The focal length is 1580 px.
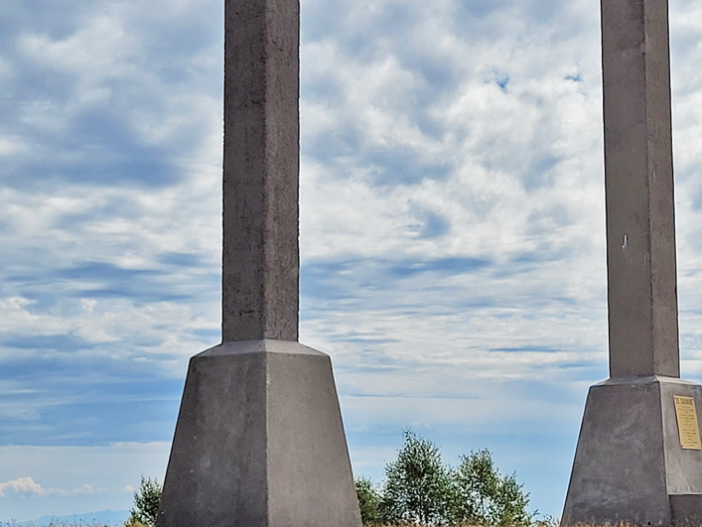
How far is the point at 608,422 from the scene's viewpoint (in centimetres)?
1443

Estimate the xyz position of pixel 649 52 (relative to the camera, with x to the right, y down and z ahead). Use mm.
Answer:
(2863, -2028, 14950)

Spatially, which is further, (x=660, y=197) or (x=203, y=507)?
(x=660, y=197)

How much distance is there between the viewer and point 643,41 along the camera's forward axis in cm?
1491

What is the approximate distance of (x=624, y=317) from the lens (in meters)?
14.8

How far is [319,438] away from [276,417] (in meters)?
0.47

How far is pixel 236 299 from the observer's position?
484 inches

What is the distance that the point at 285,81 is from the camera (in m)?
12.5

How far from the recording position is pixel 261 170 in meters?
12.2

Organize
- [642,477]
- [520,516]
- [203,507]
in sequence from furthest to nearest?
[520,516] > [642,477] > [203,507]

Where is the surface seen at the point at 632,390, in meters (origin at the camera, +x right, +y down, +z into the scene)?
(2.57, 1.17, 14.39)

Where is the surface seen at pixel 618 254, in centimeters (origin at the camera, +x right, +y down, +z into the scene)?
(253, -8, 1491)

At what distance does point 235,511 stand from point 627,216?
520 cm

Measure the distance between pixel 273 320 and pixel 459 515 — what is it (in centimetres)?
1723

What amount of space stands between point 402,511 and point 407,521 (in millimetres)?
1634

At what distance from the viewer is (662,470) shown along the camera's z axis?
1385 cm

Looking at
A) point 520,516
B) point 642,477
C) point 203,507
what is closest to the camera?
point 203,507

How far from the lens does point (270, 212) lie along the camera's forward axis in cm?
1222

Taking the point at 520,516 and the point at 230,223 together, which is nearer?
the point at 230,223

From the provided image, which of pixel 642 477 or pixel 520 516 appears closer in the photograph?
pixel 642 477

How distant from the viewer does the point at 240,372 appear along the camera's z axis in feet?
39.1

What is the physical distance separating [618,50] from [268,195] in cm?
454

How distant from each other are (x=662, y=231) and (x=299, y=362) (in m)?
4.46
